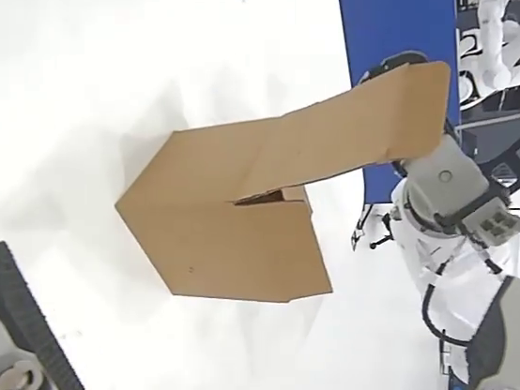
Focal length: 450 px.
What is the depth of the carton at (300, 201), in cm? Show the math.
True span ≈ 10.4 cm
Edges: (276, 117), (326, 293)
Span in pixels = √((326 − 276)² + (293 − 117)²) = 183 px
Depth = focal length × true span / span in pixels = 450 × 10.4 / 183 = 25.6 cm
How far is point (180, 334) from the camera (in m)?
0.318
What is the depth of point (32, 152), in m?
0.211
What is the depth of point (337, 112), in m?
0.229
